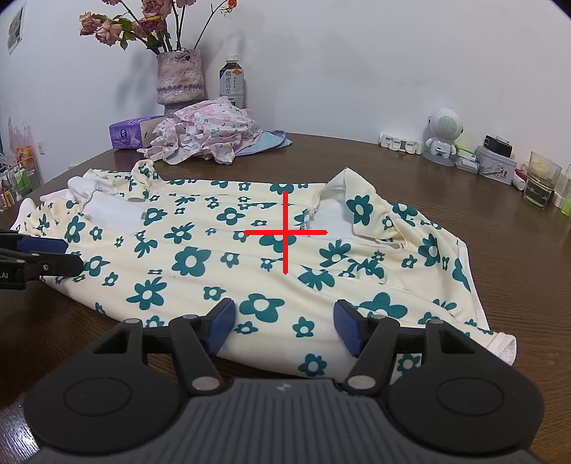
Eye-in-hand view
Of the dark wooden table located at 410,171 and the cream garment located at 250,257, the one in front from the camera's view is the cream garment.
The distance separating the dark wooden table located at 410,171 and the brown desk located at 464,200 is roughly 0.12 m.
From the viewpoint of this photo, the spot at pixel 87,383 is 0.05 m away.
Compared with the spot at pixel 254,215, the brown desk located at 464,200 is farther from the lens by 0.08 m.
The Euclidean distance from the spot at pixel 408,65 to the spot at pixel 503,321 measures 0.60 m.
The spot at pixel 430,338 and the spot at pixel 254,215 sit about 0.22 m from each other.
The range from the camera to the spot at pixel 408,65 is 0.49 m.
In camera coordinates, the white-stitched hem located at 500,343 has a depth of 0.11 m.
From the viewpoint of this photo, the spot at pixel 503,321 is 0.16 m away.
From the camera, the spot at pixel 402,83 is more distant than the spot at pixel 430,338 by 0.45 m.
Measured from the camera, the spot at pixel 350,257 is 0.21 m away.
